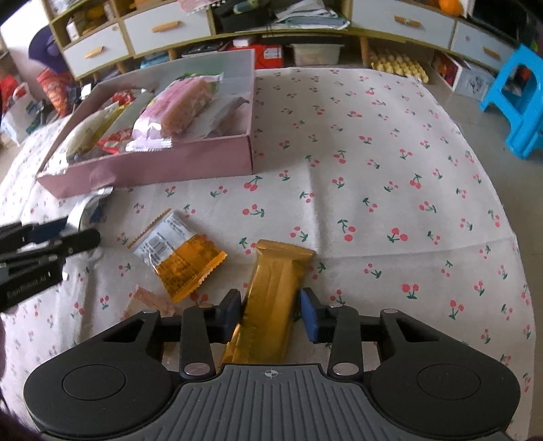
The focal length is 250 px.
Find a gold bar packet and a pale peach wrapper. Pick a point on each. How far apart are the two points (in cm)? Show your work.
Gold bar packet: at (272, 299), depth ≈ 13.3 cm
Pale peach wrapper: at (149, 300), depth ≈ 14.8 cm
Difference in the image plane ≈ 8.1 cm
Depth difference = 14.8 − 13.3 = 1.5 cm
Total distance = √(difference in the image plane² + depth difference²) = √(8.1² + 1.5²) = 8.2 cm
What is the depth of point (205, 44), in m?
0.82
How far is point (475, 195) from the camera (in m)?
0.18
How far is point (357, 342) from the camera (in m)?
0.07
